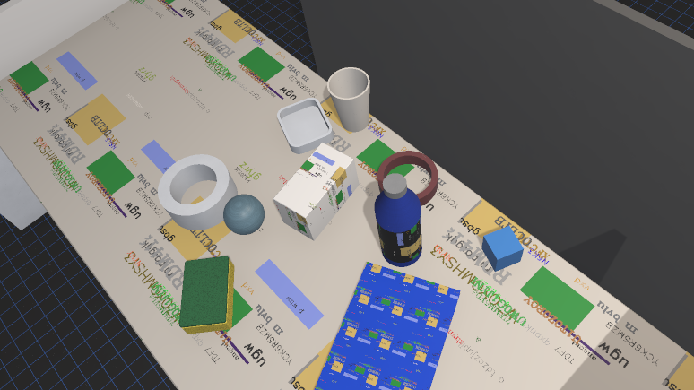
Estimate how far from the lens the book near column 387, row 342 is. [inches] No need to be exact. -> around 31 in
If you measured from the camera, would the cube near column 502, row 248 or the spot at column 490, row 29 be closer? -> the cube near column 502, row 248
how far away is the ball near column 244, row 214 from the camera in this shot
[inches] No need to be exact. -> around 35 in
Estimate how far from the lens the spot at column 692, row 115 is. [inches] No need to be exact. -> around 35 in
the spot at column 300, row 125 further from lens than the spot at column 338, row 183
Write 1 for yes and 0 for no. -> 1
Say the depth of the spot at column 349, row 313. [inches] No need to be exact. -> around 33 in
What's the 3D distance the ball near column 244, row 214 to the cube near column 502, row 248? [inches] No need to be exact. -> around 15 in
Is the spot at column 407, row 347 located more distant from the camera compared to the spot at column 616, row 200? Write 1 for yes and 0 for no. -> 0
